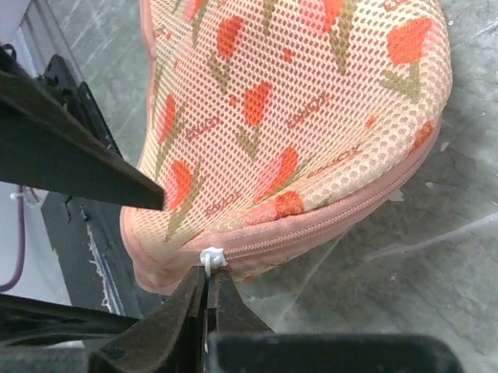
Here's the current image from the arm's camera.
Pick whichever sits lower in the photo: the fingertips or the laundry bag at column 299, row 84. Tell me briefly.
The fingertips are lower in the photo.
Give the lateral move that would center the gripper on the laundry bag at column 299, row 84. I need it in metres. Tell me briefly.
Best guess: 0.038 metres right.
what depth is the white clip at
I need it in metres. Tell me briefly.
Looks like 0.140 metres.
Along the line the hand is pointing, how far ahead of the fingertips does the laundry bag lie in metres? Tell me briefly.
Roughly 0.085 metres.
